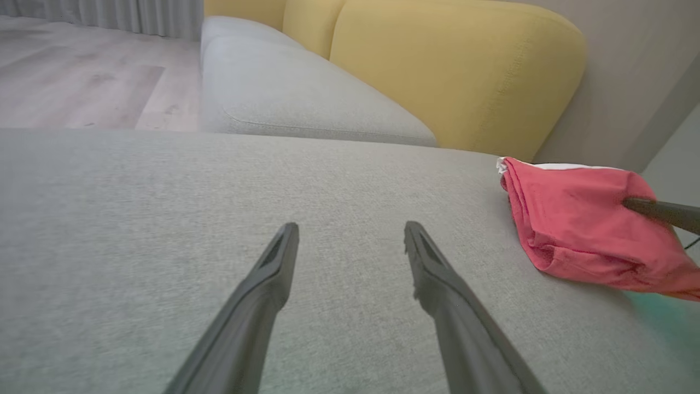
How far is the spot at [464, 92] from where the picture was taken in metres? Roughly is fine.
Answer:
0.69 metres
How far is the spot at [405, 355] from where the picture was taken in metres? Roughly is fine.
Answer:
0.15 metres
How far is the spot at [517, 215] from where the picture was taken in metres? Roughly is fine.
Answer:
0.27 metres
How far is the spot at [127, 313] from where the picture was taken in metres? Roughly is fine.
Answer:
0.13 metres
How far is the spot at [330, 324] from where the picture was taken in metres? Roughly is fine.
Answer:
0.15 metres
